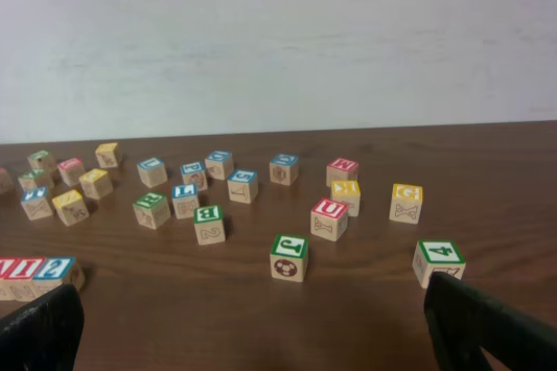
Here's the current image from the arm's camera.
The distance from the fingertips to the wooden block at (328, 210) is 27 centimeters.
To line the gripper up with the yellow block at (405, 192), it needs to move 17 centimeters to the right.
Along where the gripper points, the separation between its tips and the yellow block at (405, 192) is 26 centimeters.
